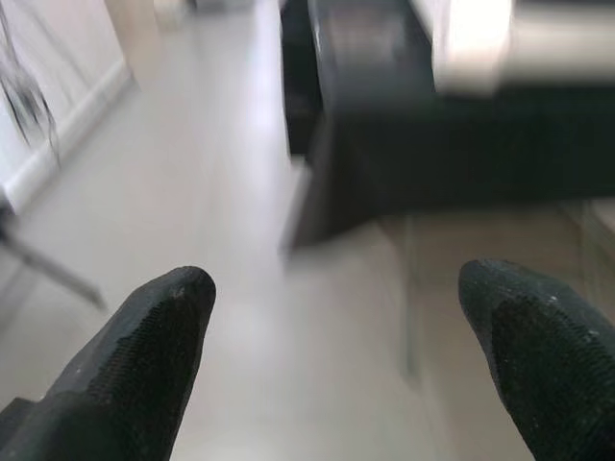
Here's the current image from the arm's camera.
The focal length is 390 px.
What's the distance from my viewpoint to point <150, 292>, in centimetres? 8.5 cm
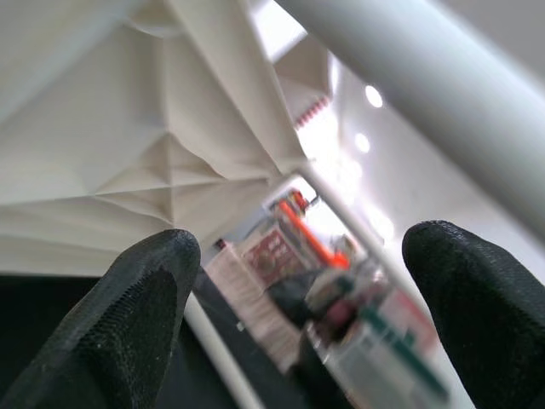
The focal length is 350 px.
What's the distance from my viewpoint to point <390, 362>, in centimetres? 89.2 cm
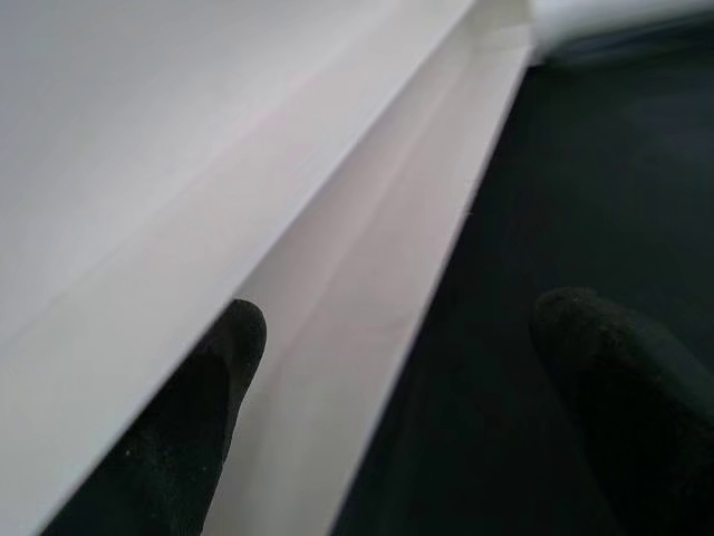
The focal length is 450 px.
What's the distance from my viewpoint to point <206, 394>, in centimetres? 7.5 cm
